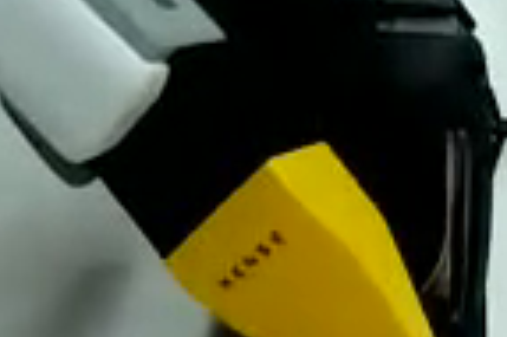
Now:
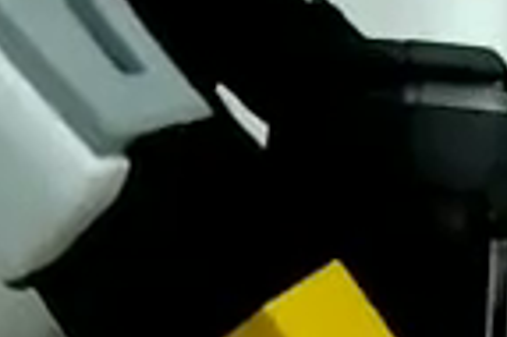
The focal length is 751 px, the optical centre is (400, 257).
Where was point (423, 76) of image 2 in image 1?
[394, 13]
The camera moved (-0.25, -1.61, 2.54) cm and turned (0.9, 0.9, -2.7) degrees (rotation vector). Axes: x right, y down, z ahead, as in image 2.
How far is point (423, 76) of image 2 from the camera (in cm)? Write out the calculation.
Same point in image 1: (394, 13)
Lens distortion: too large to triangulate
Depth ≈ 11.6 cm
